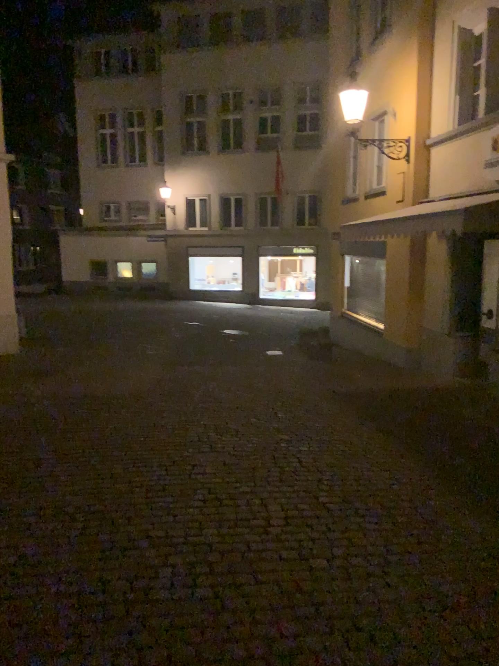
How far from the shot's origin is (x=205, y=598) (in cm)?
258

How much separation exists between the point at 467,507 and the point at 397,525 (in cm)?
68

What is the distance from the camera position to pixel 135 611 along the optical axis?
2.47 meters

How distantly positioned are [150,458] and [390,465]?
1976mm

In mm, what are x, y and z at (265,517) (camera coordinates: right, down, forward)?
(105, 1211, 3486)

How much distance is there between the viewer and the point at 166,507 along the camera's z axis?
3586 millimetres

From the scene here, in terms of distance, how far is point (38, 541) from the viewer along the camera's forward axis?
3090mm

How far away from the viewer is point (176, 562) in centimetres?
289

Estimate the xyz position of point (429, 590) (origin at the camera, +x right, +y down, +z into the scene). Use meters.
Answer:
(0.89, 1.31, 2.73)

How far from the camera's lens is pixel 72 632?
2.33 meters

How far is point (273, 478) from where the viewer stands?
418 centimetres

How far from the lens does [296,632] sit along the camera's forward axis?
2371 millimetres

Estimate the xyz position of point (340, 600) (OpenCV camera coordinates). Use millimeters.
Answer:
(435, 1299, 2609)

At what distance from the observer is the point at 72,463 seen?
14.3ft
